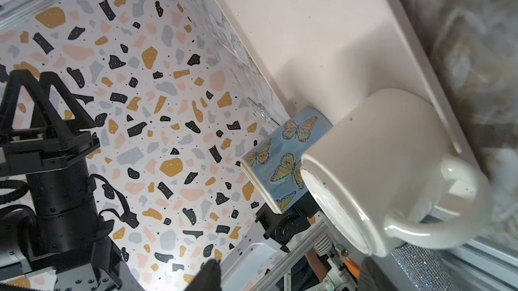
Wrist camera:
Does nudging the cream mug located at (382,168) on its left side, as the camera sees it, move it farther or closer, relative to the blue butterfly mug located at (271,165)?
farther
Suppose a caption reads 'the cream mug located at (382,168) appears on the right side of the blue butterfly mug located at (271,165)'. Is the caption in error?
no
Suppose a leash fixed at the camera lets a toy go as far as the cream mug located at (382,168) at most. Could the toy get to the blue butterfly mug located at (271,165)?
no
